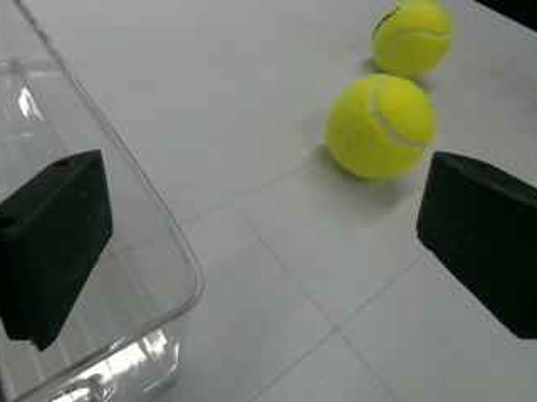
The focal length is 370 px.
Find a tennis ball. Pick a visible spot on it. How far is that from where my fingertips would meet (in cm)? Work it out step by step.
Where the fingertips would meet: at (257, 185), depth ≈ 10.8 cm
Tennis ball: at (381, 118), depth ≈ 20.7 cm
Forward = object depth - fingertip depth = 20.7 - 10.8 = 9.9 cm
Right of the fingertips ≈ 7.5 cm
Down from the fingertips ≈ -4.3 cm
Straight-line distance = sqrt(forward^2 + right^2 + down^2) = sqrt(9.9^2 + 7.5^2 + (-4.3)^2) = 13.1 cm
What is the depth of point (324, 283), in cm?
19.4
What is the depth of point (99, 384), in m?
0.144
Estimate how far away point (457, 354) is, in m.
0.183
